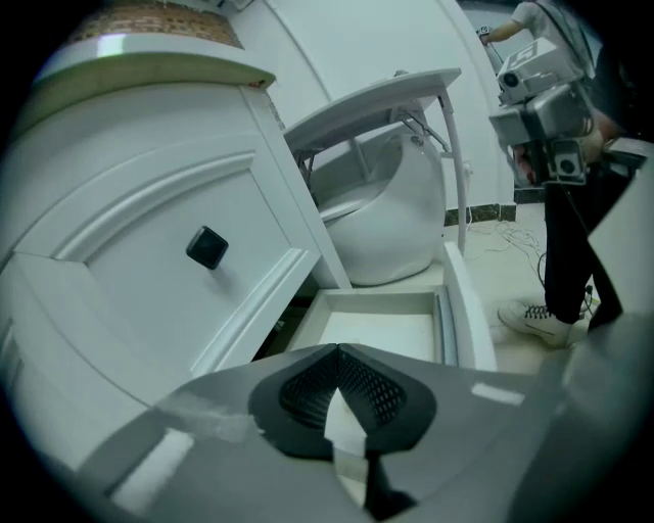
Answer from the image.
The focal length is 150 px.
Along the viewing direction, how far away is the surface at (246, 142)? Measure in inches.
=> 5.9
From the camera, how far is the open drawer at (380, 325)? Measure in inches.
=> 10.6
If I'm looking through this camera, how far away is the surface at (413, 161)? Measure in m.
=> 0.448
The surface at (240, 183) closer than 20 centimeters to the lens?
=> Yes
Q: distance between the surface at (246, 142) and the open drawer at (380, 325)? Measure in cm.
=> 35.3
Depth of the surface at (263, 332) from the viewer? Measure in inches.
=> 6.2
